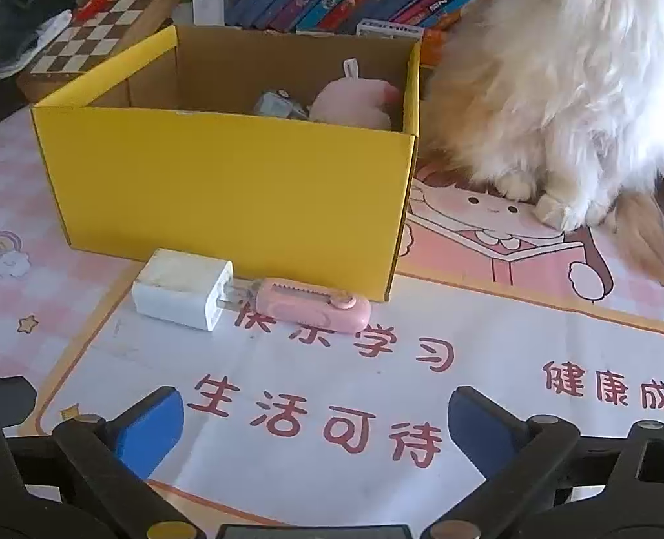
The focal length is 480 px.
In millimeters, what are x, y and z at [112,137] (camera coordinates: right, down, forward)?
(-126, -78, 252)

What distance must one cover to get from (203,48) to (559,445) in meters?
0.44

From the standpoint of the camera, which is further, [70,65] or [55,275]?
[70,65]

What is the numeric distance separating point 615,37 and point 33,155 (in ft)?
1.77

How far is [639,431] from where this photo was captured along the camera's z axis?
78mm

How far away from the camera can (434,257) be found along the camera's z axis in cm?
34.5

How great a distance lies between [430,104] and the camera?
0.40m

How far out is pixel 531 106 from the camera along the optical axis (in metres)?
0.33

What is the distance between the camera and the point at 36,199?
0.37m

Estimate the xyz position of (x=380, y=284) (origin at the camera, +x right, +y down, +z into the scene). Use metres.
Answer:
(0.030, 0.009, 0.292)

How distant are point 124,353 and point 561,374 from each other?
10.38 inches

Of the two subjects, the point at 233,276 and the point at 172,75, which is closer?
the point at 233,276

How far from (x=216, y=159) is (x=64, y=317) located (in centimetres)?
14.5

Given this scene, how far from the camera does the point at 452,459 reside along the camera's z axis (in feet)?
0.74

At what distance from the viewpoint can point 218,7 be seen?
0.58m

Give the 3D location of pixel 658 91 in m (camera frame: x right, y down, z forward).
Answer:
(0.231, -0.126, 0.265)

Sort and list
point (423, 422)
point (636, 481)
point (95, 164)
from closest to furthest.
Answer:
point (636, 481) → point (423, 422) → point (95, 164)

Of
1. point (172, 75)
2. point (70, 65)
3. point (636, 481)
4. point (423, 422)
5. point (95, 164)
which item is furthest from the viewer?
point (70, 65)

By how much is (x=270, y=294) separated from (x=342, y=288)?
4.4cm

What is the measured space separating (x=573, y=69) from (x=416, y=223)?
6.74 inches

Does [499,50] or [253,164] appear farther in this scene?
[499,50]

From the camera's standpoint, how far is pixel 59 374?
0.797ft

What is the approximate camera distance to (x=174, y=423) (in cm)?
11.8
